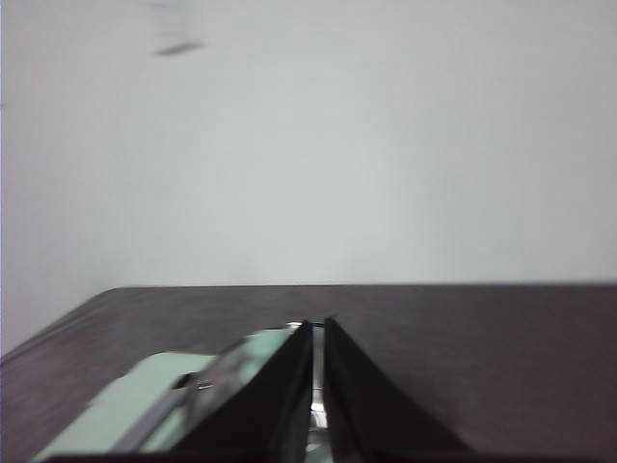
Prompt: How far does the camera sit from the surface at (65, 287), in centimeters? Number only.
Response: 112.4

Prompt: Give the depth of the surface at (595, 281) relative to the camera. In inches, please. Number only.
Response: 26.3

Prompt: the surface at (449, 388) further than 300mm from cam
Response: yep

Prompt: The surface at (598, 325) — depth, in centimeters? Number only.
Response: 57.0

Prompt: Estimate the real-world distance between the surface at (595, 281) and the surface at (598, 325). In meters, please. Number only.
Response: 0.123

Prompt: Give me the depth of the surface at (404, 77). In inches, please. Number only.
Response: 26.4

